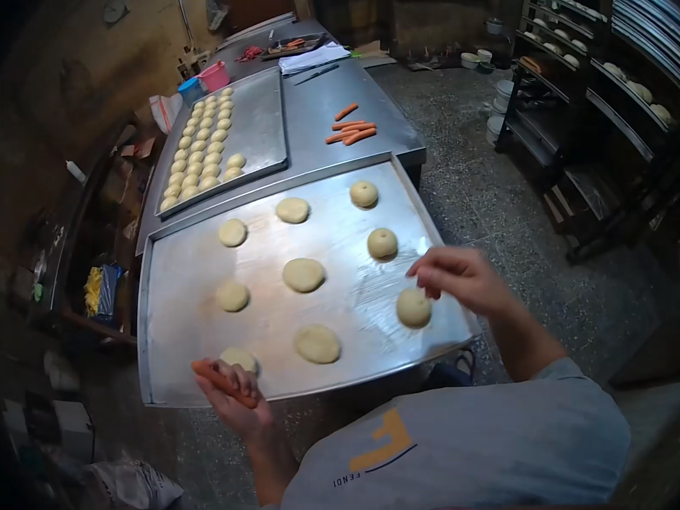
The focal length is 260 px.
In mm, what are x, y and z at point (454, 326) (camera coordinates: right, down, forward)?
(190, 122, 400)

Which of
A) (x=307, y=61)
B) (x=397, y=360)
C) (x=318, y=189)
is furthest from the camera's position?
(x=307, y=61)

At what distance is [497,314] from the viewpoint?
0.234 m

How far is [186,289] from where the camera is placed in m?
0.513

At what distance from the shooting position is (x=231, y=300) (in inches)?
18.92

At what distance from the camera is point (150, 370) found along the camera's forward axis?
0.458 meters

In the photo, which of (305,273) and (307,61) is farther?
(307,61)

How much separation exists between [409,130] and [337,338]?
0.557 m

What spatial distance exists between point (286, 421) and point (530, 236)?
1800mm

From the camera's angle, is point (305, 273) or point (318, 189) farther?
point (318, 189)

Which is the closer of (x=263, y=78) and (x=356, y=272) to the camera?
(x=356, y=272)

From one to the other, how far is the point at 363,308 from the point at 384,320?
0.141 ft

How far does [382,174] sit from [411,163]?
76 mm

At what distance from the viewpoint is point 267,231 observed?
0.545 metres

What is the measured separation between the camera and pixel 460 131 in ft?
5.917

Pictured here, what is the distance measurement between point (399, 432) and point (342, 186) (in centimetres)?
48.9

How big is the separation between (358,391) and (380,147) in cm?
109.7

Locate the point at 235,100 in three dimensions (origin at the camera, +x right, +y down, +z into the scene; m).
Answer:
(-0.451, -0.640, 0.901)

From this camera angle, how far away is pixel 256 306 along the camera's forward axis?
0.472m

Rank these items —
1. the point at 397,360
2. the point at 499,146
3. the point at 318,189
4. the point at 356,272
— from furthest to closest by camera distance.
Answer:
1. the point at 499,146
2. the point at 318,189
3. the point at 356,272
4. the point at 397,360

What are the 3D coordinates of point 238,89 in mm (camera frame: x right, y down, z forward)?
(-475, -740, 949)

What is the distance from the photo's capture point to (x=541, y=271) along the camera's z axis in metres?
1.221

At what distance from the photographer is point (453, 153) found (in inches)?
67.72
